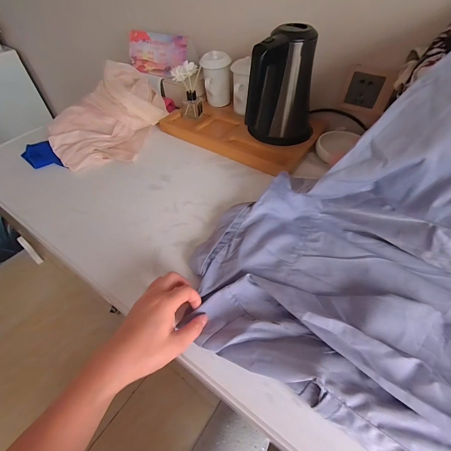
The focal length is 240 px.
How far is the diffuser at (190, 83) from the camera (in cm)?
61.2
